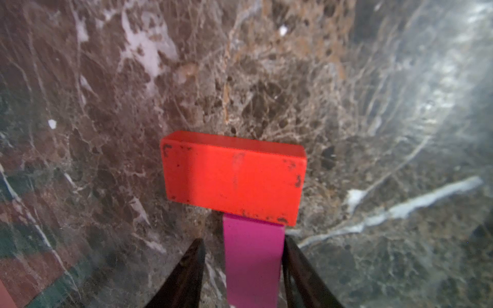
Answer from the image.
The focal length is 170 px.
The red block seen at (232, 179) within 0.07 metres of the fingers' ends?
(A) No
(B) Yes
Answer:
B
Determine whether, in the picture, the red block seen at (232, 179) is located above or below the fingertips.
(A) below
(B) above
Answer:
B
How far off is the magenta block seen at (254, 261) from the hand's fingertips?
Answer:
0.5 inches
